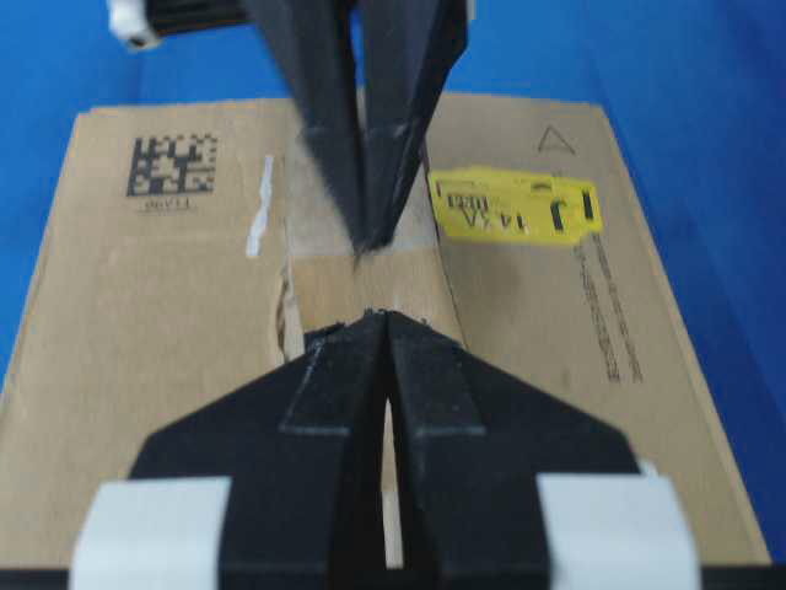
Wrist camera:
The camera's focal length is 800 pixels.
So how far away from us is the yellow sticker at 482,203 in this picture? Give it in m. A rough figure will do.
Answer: 0.28 meters
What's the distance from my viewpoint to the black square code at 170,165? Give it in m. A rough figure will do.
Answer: 0.29 meters
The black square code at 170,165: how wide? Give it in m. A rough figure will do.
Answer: 0.03 meters
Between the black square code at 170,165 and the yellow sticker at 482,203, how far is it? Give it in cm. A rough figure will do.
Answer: 11 centimeters
